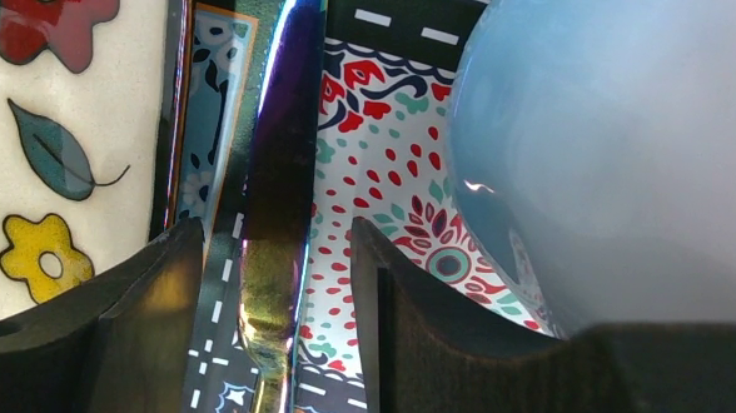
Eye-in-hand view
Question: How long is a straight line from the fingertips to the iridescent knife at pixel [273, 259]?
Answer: 11 mm.

